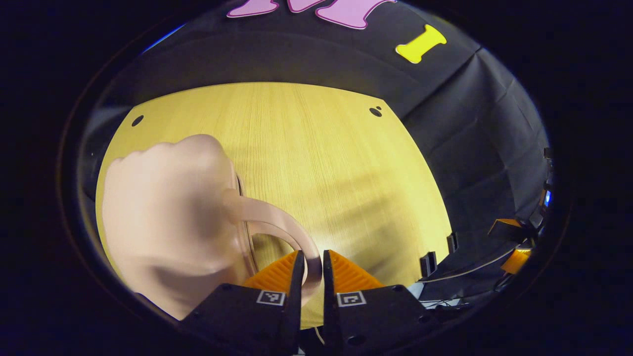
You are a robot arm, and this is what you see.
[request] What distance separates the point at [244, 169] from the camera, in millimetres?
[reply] 301 millimetres
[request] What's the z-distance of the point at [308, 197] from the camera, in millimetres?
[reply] 318 millimetres
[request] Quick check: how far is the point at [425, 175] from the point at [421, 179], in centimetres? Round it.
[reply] 4 centimetres
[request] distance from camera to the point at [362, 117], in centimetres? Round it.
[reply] 50 centimetres
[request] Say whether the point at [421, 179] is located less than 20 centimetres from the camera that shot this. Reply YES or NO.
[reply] NO
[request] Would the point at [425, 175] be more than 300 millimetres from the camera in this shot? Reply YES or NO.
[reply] YES
